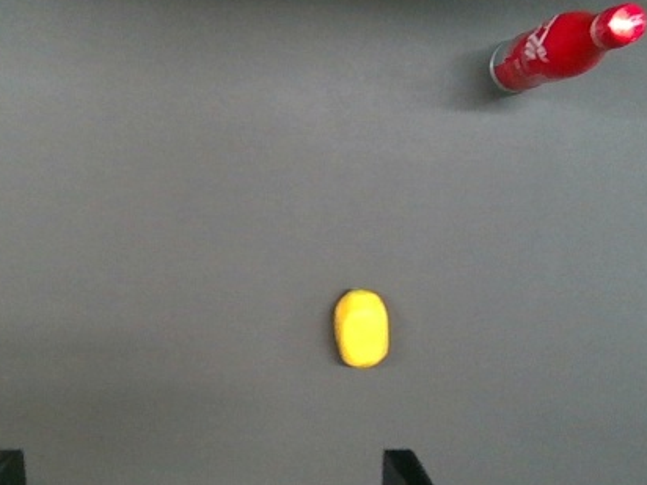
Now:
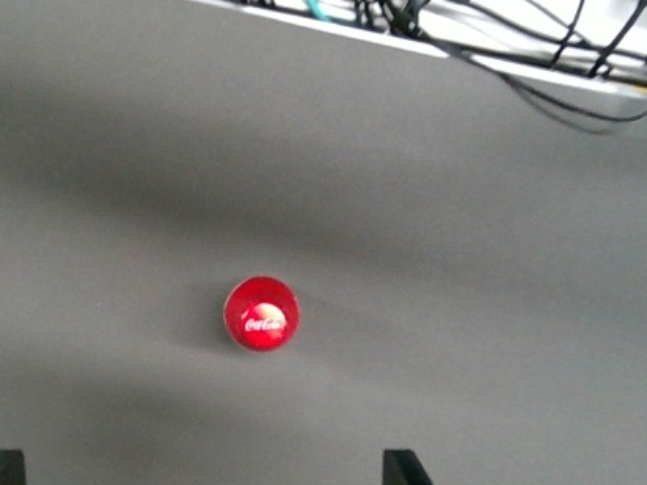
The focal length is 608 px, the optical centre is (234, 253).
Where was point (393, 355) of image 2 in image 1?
[636, 91]
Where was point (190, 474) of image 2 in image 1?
[475, 218]
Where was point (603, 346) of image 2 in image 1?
out of view
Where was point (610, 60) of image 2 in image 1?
out of view
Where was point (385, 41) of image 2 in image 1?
out of view
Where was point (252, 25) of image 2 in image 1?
out of view
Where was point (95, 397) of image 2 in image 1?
[388, 168]
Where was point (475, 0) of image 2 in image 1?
out of view
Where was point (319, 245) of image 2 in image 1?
[565, 4]
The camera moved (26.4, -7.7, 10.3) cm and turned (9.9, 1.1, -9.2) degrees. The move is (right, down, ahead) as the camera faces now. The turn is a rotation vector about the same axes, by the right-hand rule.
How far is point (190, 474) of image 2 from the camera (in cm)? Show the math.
In image 1: (475, 218)
Lens distortion: small
With the camera's turn undone = (475, 218) rotated by (-9.9, -1.1, 9.2) degrees = (458, 361)
Parallax in x = 458 - 190 = 268 px
Pixels from centre = 458 - 234 = 224 px
Depth = (focal length * move right - pixels from centre * move ahead) / parallax = (608 * 26.4 - 224 * 10.3) / 268 = (16051.2 - 2307.2) / 268 = 13744 / 268 = 51.3 cm
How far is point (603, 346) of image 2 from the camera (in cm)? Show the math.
In image 1: out of view, so can't triangulate
Estimated depth ≈ 50.6 cm
